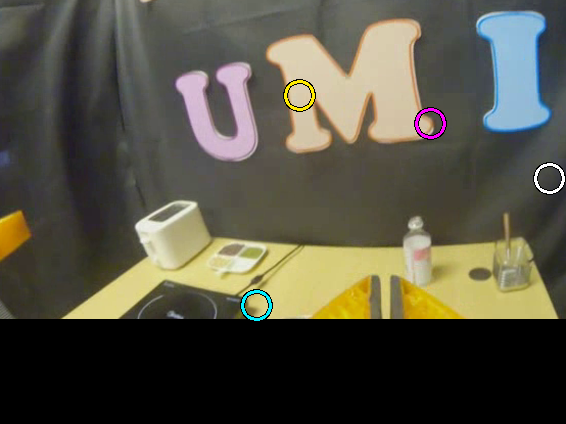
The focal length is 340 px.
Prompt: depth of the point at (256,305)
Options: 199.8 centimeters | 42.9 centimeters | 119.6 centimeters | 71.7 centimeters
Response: 71.7 centimeters

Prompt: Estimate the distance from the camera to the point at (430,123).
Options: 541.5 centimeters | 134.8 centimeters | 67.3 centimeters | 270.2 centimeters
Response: 67.3 centimeters

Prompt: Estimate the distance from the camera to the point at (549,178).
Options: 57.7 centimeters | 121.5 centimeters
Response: 57.7 centimeters

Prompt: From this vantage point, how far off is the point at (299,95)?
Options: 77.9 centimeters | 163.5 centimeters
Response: 77.9 centimeters

